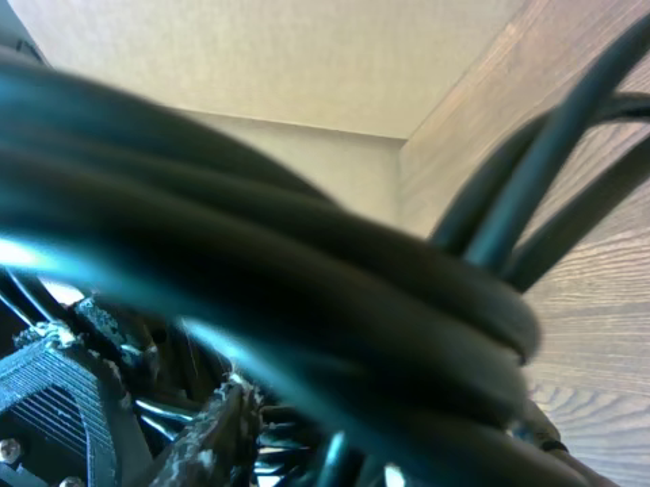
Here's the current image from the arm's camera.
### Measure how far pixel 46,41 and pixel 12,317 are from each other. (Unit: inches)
31

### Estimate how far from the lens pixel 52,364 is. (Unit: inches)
4

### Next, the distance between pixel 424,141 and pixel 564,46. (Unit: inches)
17

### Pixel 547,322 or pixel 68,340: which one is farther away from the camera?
pixel 547,322

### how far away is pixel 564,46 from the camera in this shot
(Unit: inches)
22

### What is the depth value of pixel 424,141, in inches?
38

